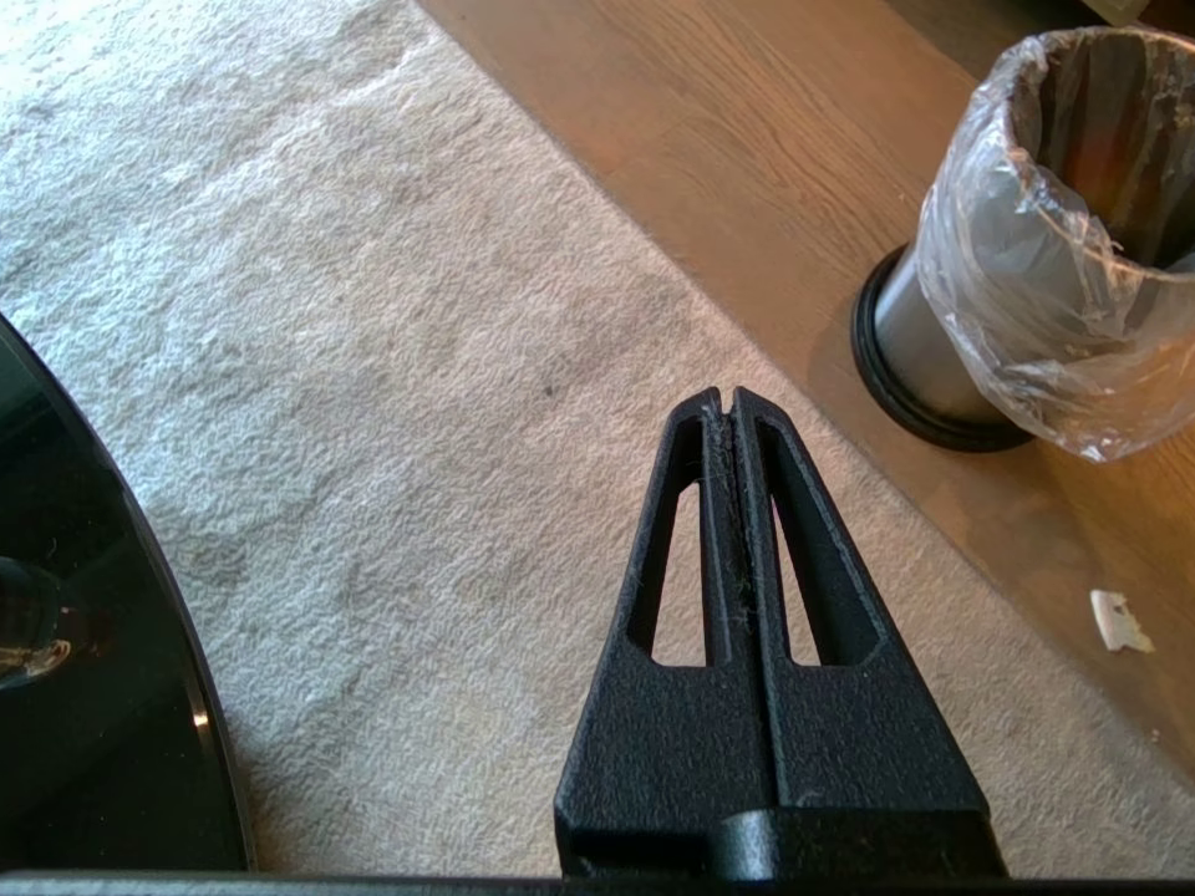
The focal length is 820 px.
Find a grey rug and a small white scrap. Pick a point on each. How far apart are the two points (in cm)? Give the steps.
Grey rug: at (376, 344), depth: about 80.1 cm
Small white scrap: at (1112, 614), depth: about 74.7 cm
Offset in the image plane: about 74.4 cm
Depth offset = 80.1 - 74.7 = 5.4 cm
Distance = sqrt(offset in the image plane^2 + depth offset^2) = sqrt(74.4^2 + 5.4^2) = 74.6 cm
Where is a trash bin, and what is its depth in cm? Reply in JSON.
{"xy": [1162, 184], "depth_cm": 59.1}
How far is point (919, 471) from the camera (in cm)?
78.5
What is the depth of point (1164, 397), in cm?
53.1
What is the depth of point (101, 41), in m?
0.904
